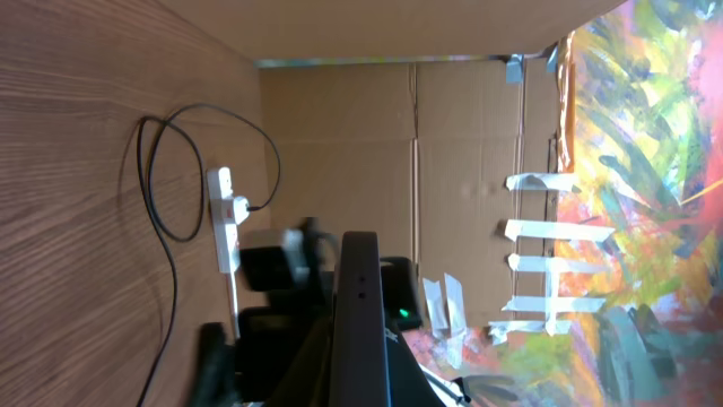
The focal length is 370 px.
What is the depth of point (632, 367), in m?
1.181
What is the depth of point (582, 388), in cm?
119.9
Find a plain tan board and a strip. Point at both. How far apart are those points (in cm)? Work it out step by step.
Plain tan board: at (269, 28), depth ≈ 69.2 cm
Strip: at (521, 227), depth ≈ 109.2 cm
Difference in the image plane ≈ 76.4 cm
Depth difference = 109.2 - 69.2 = 40.0 cm
Total distance = sqrt(difference in the image plane^2 + depth difference^2) = sqrt(76.4^2 + 40.0^2) = 86.2 cm
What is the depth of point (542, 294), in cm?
113.5
